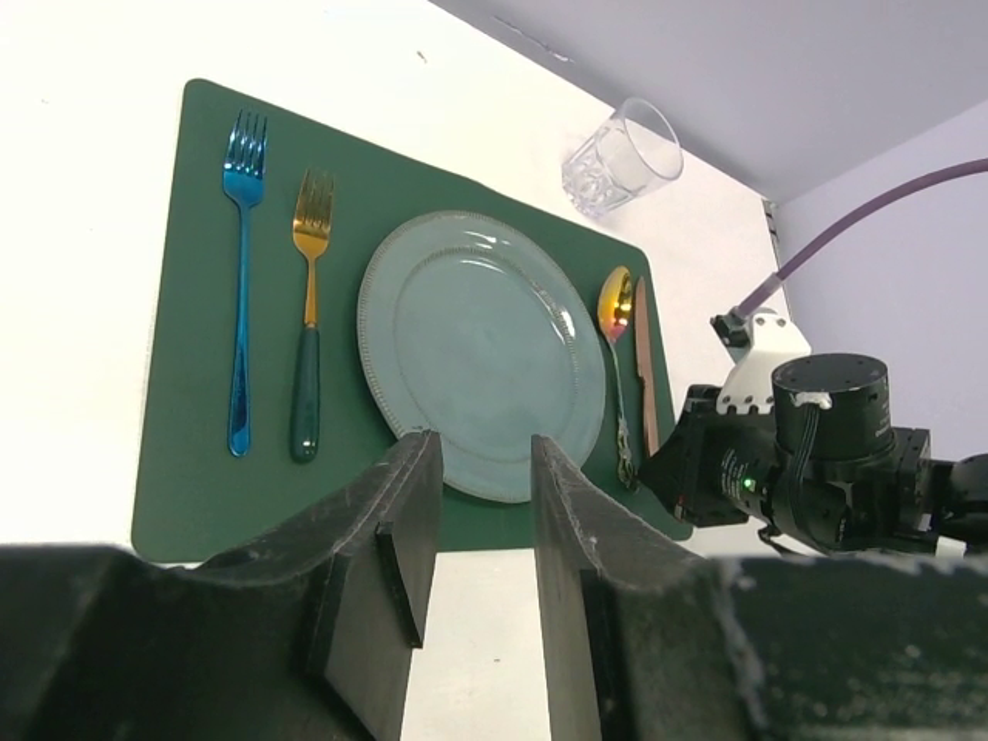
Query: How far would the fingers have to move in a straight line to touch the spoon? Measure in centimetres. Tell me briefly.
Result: roughly 42.7cm
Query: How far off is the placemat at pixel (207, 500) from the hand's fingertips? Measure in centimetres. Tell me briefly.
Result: My estimate: 22.8cm.
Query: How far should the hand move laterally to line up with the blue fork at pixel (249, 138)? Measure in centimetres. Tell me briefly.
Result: It comes to 16.1cm to the left.
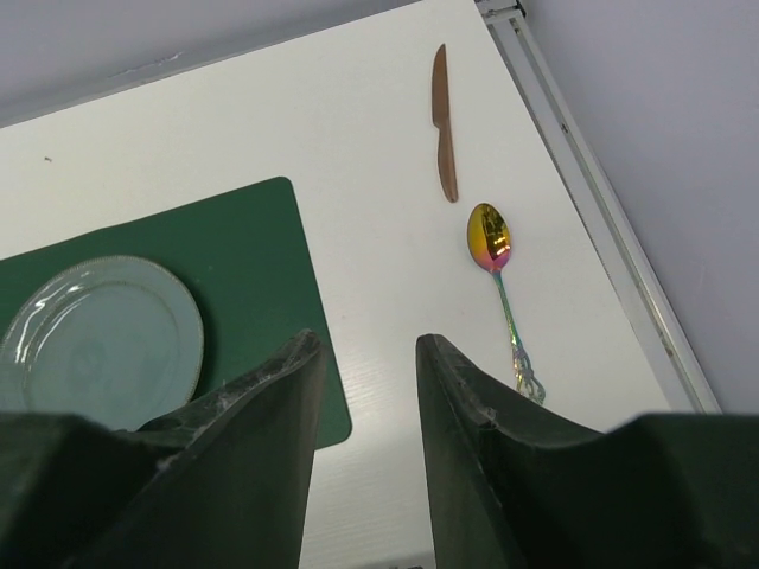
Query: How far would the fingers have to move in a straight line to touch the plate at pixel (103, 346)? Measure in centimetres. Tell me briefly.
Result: roughly 44.1cm
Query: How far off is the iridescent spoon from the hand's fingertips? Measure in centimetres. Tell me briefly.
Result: My estimate: 33.8cm.
